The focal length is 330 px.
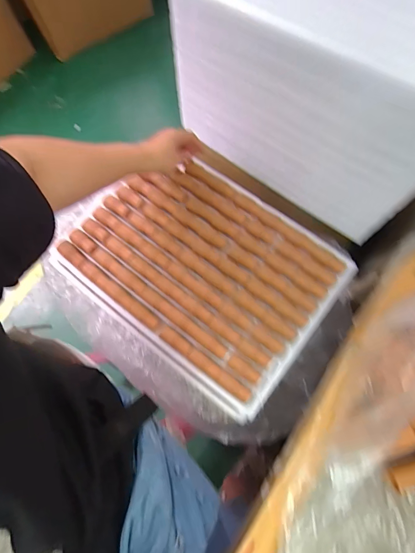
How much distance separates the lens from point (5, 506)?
186 millimetres

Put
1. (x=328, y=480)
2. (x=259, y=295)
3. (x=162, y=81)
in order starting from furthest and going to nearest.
(x=162, y=81) > (x=259, y=295) > (x=328, y=480)

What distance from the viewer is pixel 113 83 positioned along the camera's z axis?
137.0 cm

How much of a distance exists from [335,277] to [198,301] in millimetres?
233

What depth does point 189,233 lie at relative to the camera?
0.59 m

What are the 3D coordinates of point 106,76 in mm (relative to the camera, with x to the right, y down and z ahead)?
(-423, -833, 1367)

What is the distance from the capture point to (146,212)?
0.60 metres

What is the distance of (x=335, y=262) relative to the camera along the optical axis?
22.05 inches

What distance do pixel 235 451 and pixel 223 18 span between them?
976 mm

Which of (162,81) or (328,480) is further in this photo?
(162,81)

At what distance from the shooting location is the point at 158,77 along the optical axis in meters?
1.33

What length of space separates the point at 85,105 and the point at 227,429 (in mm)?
1441

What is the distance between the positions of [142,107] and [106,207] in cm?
96.7

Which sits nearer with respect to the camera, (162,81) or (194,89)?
(194,89)

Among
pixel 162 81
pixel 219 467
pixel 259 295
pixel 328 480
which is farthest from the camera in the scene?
pixel 162 81

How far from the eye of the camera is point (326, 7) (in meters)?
0.59

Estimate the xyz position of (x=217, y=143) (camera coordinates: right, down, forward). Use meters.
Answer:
(0.020, -0.274, 0.673)

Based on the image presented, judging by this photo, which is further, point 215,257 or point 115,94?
point 115,94

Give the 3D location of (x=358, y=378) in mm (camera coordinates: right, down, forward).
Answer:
(139, 94, 303)

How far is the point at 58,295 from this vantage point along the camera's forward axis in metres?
0.62

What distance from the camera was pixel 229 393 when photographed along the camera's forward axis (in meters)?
0.51

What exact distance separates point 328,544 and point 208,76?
647 millimetres

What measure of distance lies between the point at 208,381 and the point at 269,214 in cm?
31.4
